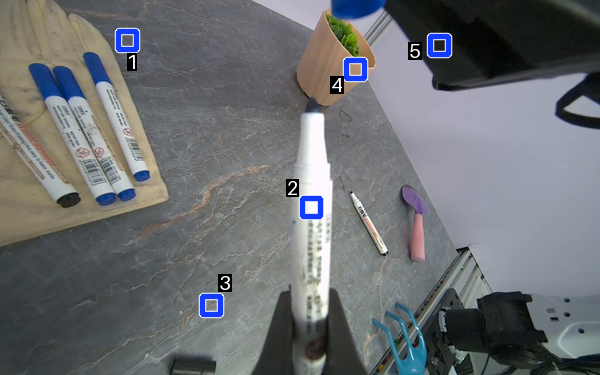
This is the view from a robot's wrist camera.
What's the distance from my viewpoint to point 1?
27 cm.
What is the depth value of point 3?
21 cm.
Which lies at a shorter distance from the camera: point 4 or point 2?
Point 2.
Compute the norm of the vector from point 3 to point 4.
40 cm.
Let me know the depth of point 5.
8 cm.
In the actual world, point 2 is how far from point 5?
7 cm.
